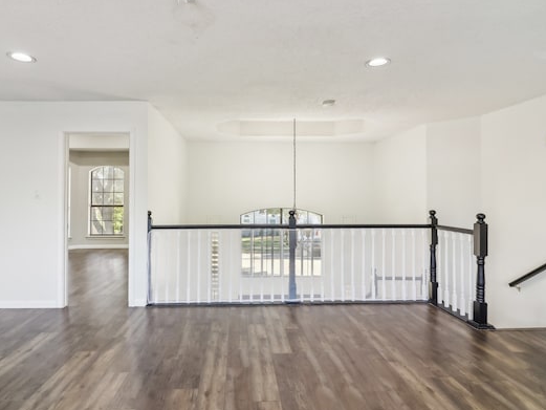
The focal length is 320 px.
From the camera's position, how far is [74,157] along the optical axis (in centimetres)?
877

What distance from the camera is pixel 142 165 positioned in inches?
150

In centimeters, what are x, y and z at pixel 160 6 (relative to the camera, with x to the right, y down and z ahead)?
(-71, -125, 193)

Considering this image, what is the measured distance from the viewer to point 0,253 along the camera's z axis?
364 centimetres

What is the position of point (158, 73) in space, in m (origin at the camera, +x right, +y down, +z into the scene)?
(-1.11, -1.27, 2.97)

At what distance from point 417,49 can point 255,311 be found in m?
3.08

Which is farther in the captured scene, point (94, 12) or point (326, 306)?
point (326, 306)

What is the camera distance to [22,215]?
3.67 meters

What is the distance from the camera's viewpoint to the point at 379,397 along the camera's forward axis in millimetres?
2128

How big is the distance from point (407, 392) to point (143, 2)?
3039 mm

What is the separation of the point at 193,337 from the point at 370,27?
298cm

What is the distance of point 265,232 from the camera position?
577 cm

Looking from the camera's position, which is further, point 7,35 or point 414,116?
point 414,116

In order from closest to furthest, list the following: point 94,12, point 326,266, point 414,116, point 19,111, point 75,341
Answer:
point 94,12, point 75,341, point 19,111, point 414,116, point 326,266

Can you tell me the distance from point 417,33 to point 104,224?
937 cm

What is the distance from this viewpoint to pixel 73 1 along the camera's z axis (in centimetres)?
183

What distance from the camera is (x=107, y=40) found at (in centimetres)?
230

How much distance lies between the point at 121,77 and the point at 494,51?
130 inches

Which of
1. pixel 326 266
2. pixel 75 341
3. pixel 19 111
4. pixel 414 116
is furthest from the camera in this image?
pixel 326 266

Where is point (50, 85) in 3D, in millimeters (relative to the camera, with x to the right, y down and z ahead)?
(-2360, -1268, 3163)

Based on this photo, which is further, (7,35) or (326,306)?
(326,306)

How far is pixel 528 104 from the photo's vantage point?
4.23m

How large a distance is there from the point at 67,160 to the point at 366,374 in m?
4.12
